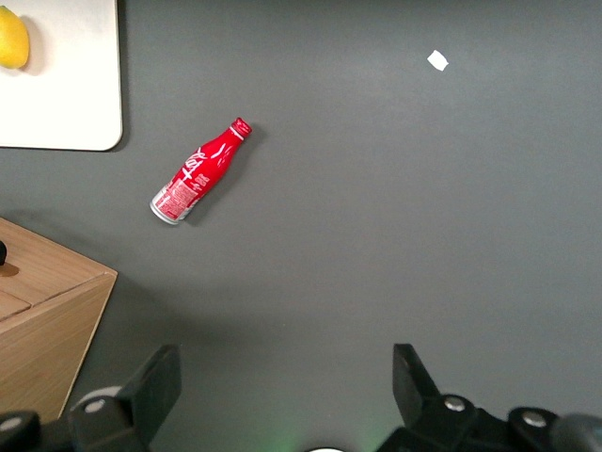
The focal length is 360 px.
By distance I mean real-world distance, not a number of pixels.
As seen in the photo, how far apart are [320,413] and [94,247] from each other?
0.471 m

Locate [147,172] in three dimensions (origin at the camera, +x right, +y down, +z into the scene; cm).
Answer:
(-24.8, -8.4, 56.7)

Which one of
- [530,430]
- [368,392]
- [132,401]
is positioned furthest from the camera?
[368,392]

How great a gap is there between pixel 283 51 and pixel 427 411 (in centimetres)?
54.3

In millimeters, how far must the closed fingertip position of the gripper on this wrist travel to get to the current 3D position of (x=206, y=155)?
402

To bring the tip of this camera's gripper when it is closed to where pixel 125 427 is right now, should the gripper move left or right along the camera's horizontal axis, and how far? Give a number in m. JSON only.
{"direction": "left", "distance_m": 0.038}

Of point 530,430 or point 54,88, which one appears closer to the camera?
point 530,430

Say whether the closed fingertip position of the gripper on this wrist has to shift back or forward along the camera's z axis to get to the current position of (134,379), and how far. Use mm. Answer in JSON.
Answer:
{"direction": "back", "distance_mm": 40}

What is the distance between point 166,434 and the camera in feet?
2.085

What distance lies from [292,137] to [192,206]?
0.182 meters

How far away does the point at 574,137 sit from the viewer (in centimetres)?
54.5

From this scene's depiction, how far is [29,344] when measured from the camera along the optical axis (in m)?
0.430

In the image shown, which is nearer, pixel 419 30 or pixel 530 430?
pixel 530 430

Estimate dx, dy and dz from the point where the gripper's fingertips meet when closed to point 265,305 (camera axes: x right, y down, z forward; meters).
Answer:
(-0.055, 0.076, 0.440)

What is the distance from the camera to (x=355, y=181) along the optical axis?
0.562m

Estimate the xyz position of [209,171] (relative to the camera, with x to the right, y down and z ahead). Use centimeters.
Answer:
(-13.4, -7.6, 50.6)

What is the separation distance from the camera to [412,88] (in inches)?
21.24

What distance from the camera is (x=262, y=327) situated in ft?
1.972

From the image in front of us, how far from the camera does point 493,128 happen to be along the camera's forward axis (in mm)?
545

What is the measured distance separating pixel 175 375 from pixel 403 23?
55.9cm

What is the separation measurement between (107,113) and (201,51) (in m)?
0.173

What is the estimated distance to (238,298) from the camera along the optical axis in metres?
0.594

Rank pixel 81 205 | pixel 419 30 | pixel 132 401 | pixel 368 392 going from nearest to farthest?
pixel 132 401
pixel 419 30
pixel 81 205
pixel 368 392

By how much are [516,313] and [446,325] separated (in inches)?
4.57

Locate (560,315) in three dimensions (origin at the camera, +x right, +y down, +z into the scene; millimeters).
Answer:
(417, 146, 588)

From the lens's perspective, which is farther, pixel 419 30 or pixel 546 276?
pixel 546 276

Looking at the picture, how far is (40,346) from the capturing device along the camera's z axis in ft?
1.489
